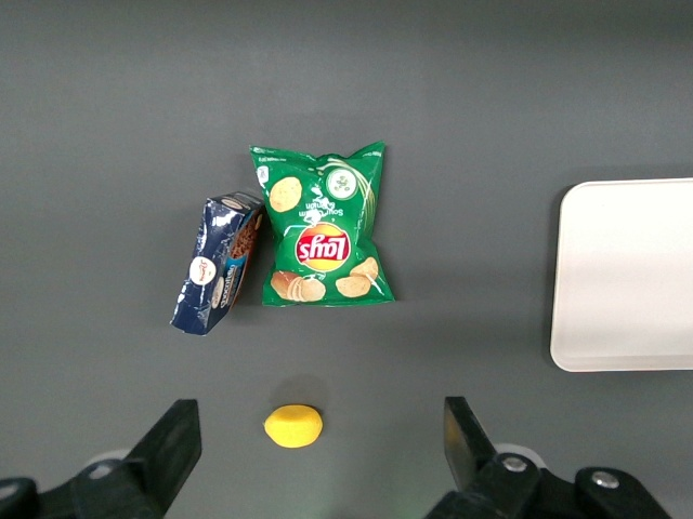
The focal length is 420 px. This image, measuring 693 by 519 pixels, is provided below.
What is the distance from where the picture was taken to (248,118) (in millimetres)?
511

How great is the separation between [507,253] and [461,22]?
0.936 feet

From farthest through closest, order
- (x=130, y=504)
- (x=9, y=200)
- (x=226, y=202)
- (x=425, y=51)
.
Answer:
(x=9, y=200) > (x=425, y=51) > (x=226, y=202) > (x=130, y=504)

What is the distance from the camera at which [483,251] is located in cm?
54.8

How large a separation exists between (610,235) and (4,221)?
0.747m

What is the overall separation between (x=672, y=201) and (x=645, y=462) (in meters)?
0.390

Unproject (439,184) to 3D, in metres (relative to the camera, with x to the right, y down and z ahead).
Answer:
(0.113, -0.102, 0.528)

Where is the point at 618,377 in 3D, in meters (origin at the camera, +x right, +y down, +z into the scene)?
(0.382, 0.160, 0.592)

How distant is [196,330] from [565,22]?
54.9 centimetres

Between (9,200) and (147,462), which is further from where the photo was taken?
(9,200)

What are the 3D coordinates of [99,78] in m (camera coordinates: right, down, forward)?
(-0.301, -0.225, 0.502)

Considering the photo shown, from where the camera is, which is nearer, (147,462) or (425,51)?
(147,462)

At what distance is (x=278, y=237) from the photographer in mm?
498

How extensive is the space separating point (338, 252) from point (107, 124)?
32.6cm

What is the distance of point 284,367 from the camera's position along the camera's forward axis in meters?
0.592

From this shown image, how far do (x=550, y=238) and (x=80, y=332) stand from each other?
0.648 m

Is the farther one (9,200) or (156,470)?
(9,200)

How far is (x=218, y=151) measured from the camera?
52.1 centimetres

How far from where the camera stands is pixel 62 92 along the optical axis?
0.505m

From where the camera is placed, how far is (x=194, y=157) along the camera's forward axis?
52.2 cm

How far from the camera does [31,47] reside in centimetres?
49.4

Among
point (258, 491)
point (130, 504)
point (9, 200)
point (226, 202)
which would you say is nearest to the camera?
point (130, 504)

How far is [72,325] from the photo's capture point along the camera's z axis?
0.576 metres
